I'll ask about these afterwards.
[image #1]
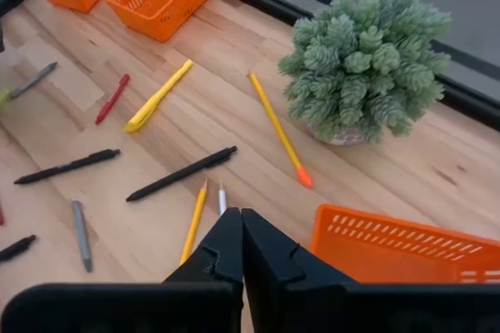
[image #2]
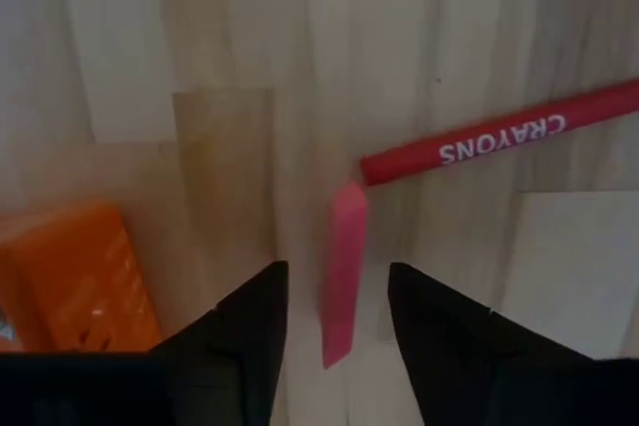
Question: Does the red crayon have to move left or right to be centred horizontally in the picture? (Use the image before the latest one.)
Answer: right

